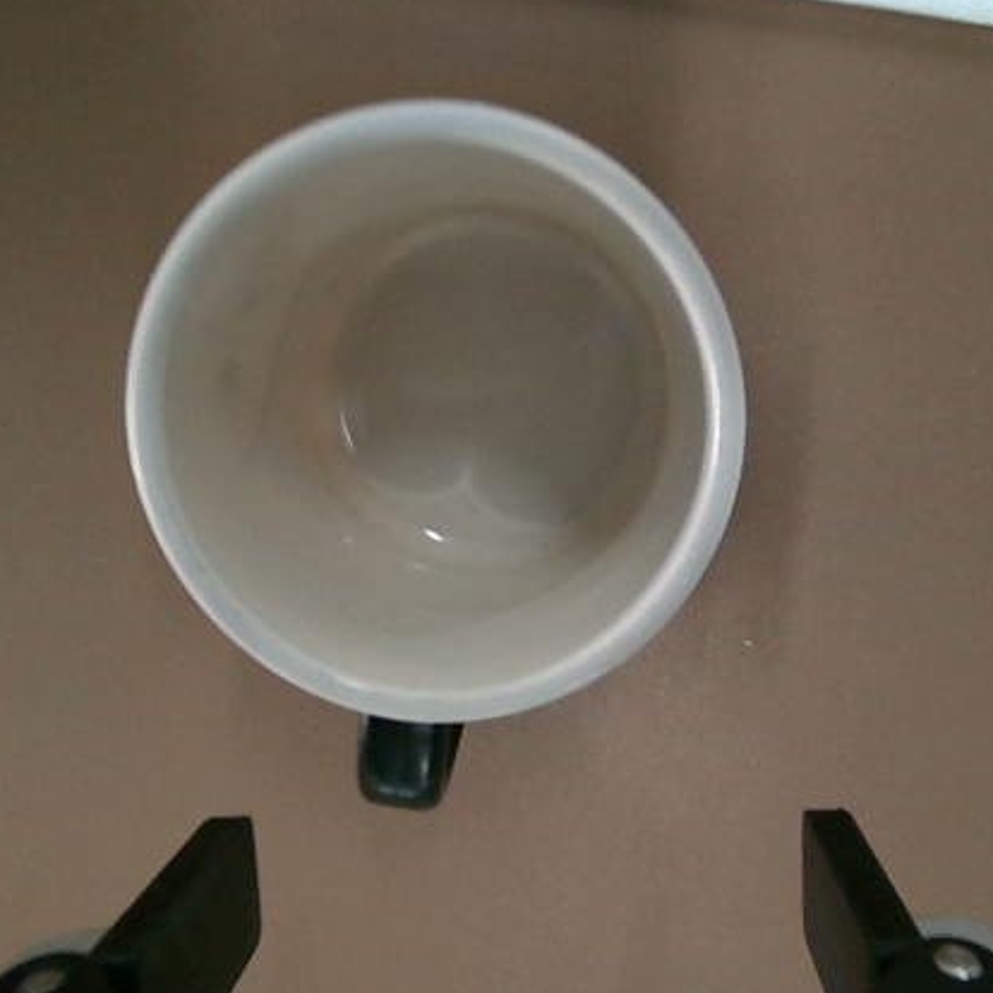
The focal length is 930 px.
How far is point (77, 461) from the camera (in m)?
0.224
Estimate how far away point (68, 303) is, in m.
0.219
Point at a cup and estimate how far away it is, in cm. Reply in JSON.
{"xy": [435, 389], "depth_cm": 22.3}
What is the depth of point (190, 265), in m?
0.140
